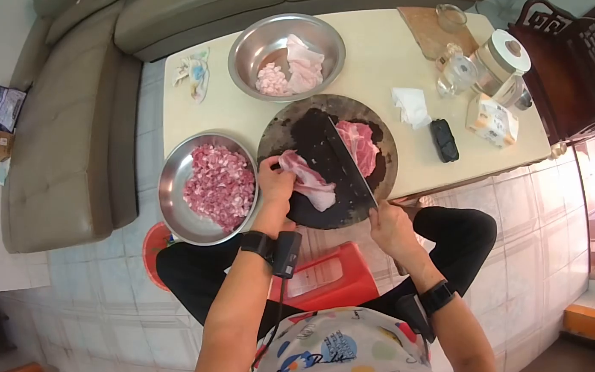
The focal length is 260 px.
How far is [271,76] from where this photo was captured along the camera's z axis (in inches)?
25.61

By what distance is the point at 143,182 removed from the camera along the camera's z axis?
1.16 m

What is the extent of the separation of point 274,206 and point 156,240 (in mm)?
729

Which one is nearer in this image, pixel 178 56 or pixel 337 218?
pixel 337 218

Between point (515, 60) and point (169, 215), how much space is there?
0.98 metres

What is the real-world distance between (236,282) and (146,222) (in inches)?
41.53

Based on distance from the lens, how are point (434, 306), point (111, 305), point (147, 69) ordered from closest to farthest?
point (434, 306) → point (111, 305) → point (147, 69)

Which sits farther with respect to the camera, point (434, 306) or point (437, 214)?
point (437, 214)

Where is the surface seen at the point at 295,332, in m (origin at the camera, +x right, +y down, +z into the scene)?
(-0.006, 0.247, 0.393)

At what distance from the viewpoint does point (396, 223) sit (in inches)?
16.26

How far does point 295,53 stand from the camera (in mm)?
658

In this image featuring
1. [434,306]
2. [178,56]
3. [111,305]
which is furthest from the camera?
[111,305]

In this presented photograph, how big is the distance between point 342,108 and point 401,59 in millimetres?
286

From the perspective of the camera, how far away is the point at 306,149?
1.930ft

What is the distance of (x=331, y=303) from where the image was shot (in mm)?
545

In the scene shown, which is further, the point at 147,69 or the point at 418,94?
the point at 147,69

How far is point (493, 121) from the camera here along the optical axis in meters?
0.54

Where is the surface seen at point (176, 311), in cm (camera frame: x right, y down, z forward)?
(-56.6, 57.3, 102.8)

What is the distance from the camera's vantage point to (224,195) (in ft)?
1.91

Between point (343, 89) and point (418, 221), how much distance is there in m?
0.41

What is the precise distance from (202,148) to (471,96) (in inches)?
30.89

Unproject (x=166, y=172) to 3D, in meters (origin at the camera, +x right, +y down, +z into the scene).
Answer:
(-0.340, -0.036, 0.624)

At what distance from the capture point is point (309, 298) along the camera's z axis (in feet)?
1.92
